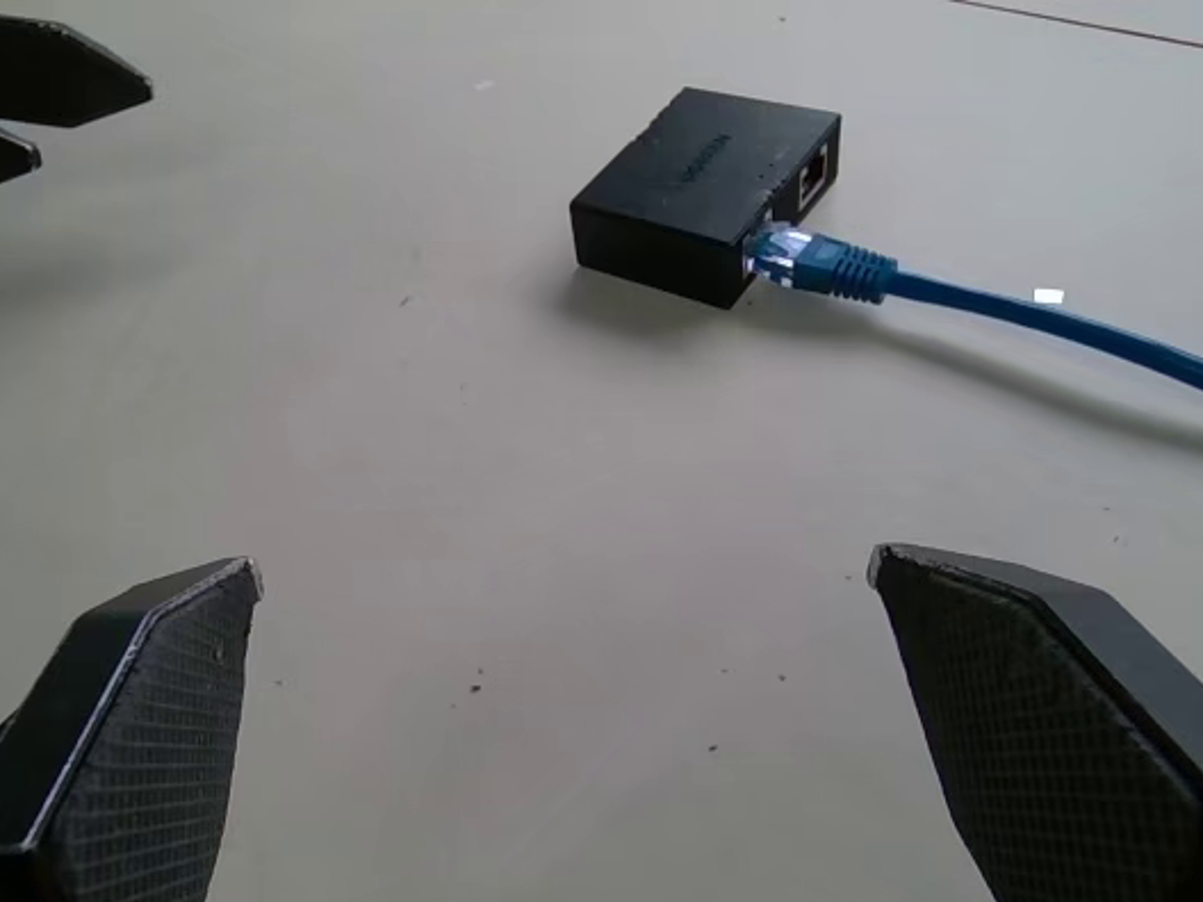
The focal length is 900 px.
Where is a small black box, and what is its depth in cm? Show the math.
Location: (723, 165)
Edges: (631, 279), (776, 103)
Size in pixels = √((776 - 631)² + (279 - 103)²) = 228 px
Real size ≈ 6.2 cm
Distance = focal length × real size / size in pixels = 900 × 6.2 / 228 = 24.5 cm
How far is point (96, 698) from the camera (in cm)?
6.6
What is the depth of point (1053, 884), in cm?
7.0
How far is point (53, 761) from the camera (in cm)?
6.2
